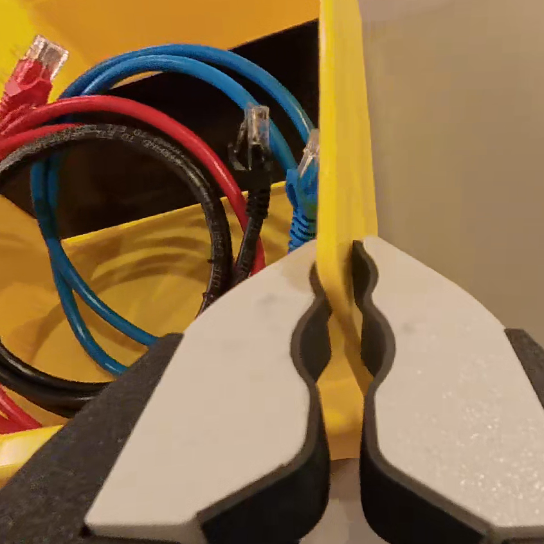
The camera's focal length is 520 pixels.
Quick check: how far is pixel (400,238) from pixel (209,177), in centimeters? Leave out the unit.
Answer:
8.7
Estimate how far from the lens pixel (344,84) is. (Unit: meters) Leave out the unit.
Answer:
0.167
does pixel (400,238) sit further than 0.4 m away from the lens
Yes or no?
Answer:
no
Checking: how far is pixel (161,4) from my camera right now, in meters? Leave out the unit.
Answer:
0.336
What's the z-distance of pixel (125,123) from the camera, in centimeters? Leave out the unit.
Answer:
23.9
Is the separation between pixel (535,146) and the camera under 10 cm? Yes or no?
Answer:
no
